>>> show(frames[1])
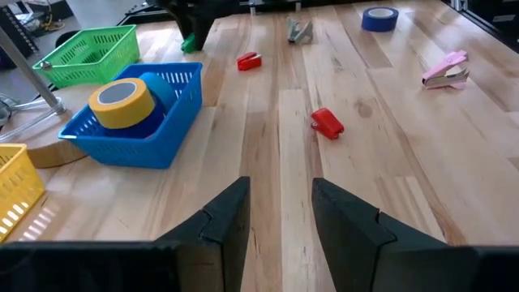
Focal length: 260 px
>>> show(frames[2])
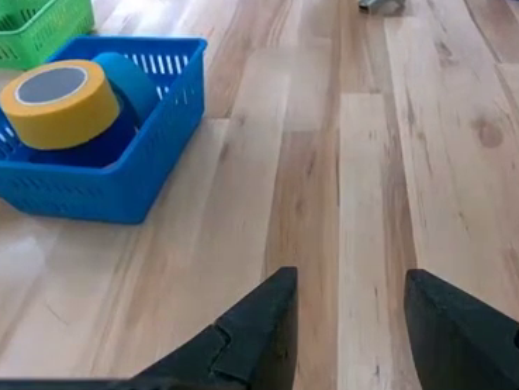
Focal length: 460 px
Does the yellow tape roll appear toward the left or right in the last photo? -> Left.
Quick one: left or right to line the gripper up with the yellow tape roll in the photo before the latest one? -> Left.
